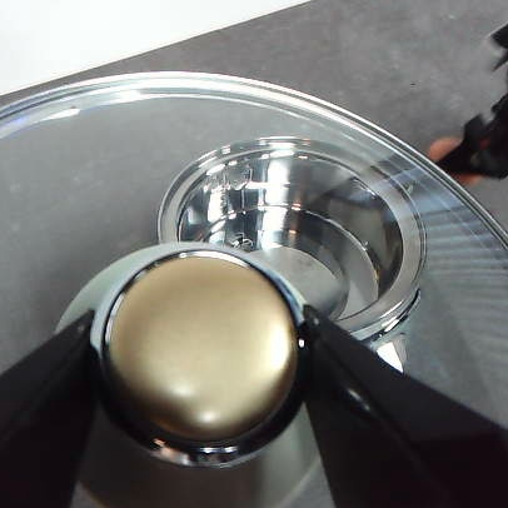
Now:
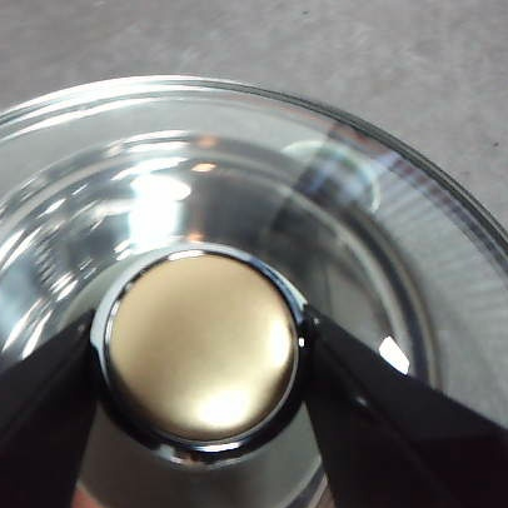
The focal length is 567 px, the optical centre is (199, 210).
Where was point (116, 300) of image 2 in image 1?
moved
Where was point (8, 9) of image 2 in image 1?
[203, 68]
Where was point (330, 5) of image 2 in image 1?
[434, 80]
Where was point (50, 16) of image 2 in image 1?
[230, 74]
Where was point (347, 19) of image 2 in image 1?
[445, 90]
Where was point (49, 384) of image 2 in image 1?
on the gripper
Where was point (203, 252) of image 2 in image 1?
moved
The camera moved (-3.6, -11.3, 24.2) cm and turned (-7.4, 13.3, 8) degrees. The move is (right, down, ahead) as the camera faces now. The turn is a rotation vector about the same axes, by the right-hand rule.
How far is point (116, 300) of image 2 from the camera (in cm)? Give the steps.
Match in image 1: it moved, so can't triangulate
Depth ≈ 11.2 cm
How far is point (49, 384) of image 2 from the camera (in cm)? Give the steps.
Match in image 1: it moves with the camera, so can't triangulate
Depth ≈ 9.4 cm
